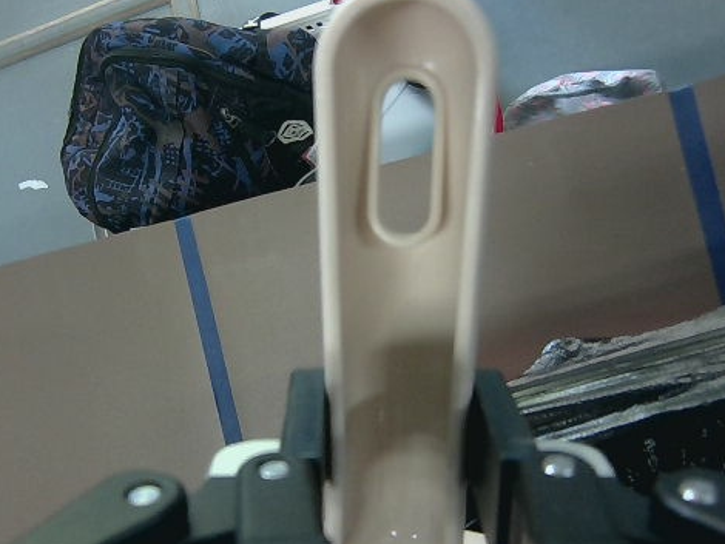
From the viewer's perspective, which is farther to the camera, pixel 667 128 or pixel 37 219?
pixel 37 219

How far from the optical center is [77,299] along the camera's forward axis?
370 mm

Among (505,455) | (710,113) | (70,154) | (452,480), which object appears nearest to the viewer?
(505,455)

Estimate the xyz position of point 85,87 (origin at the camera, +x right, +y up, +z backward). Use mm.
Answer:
(-394, 263, -998)

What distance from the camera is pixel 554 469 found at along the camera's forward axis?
11.1 cm

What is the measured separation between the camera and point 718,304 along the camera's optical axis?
0.305 metres

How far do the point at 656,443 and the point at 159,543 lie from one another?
24.6 centimetres

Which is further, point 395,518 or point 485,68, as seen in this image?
point 395,518

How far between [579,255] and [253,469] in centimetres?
23.5

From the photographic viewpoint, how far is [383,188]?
1.067 ft

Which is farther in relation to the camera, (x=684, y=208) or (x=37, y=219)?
(x=37, y=219)

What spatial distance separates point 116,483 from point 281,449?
27mm

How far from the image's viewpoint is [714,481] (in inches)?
4.13

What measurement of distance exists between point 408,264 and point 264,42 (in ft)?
2.950

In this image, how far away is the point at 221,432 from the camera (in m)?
0.355

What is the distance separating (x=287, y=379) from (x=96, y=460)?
0.115m

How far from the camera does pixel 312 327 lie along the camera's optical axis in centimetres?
34.1

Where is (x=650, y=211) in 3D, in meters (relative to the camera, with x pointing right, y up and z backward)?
(0.123, 0.026, -0.308)

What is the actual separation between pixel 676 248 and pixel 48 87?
1.394 metres

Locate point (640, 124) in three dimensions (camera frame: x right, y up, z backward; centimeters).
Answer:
(11.9, 6.3, -30.7)

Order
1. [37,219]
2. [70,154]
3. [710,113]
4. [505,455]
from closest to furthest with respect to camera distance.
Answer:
[505,455] < [710,113] < [70,154] < [37,219]

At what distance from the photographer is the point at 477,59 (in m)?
0.120

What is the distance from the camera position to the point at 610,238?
311 mm
